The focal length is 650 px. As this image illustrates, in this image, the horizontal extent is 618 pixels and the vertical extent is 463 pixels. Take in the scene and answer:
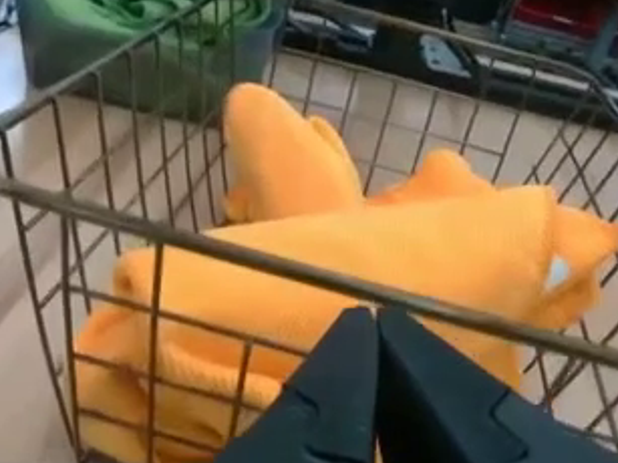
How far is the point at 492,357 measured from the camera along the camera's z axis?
0.675 ft

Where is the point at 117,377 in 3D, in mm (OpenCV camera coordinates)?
(-58, 45, 200)

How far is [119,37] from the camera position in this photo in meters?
0.465

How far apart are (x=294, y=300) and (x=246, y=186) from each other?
153mm

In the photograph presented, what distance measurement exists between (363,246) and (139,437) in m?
0.093

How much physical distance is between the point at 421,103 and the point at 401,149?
0.407 ft

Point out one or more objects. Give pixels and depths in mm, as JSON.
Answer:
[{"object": "orange towels", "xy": [361, 240], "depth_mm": 222}]

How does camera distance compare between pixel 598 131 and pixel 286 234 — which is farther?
pixel 598 131

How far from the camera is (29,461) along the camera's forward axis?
22.8 centimetres

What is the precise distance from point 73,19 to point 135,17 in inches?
1.71

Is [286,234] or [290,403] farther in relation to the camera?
[286,234]

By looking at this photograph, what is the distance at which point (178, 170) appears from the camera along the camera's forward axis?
431 mm

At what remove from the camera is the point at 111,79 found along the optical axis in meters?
0.482

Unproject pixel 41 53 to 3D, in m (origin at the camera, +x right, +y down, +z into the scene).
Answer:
(-0.199, -0.133, 0.483)

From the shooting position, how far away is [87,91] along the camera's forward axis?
48.7cm

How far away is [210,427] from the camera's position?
189 mm

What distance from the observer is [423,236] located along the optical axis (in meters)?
0.227

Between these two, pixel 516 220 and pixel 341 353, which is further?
pixel 516 220
